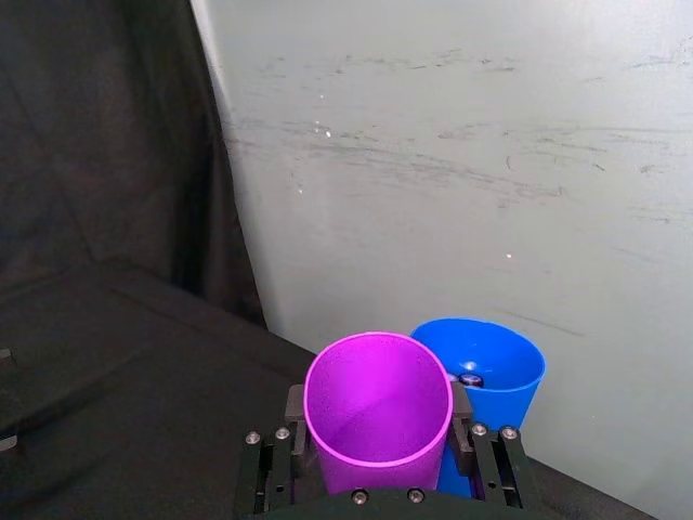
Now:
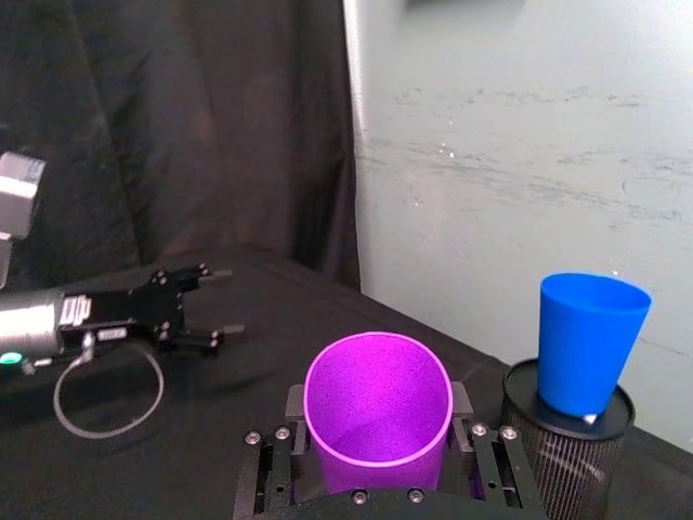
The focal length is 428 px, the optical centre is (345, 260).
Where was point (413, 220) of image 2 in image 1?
[300, 209]
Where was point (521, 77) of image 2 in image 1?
[388, 40]
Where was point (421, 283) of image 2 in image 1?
[319, 276]
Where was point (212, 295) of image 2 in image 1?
[46, 345]
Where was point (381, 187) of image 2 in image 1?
[262, 174]
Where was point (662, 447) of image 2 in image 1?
[558, 486]
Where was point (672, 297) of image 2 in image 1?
[565, 277]
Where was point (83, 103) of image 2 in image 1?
out of view
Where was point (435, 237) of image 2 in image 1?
[325, 226]
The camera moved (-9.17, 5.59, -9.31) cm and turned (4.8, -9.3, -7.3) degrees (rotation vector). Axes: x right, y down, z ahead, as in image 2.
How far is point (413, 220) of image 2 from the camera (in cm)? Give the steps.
In image 1: (300, 209)
Lens distortion: small
Corrected for the turn = (300, 209) rotated by (-4.8, 9.3, 7.3) degrees = (374, 244)
Shift in x = 374 - 413 = -39 px
Pixels from centre = 374 - 345 = 29 px
Depth = (focal length · move right - pixels from centre · move ahead) / shift = (428 · (-9.17) - 29 · (-9.31)) / (-39) = (-3924.76 - (-269.99)) / (-39) = -3654.77 / (-39) = 93.7 cm
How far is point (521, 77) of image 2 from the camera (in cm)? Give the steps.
In image 1: (388, 40)
Lens distortion: small
Corrected for the turn = (388, 40) rotated by (-4.8, 9.3, 7.3) degrees = (482, 88)
Shift in x = 482 - 521 = -39 px
Pixels from centre = 482 - 345 = 137 px
Depth = (focal length · move right - pixels from centre · move ahead) / shift = (428 · (-9.17) - 137 · (-9.31)) / (-39) = (-3924.76 - (-1275.47)) / (-39) = -2649.29 / (-39) = 67.9 cm
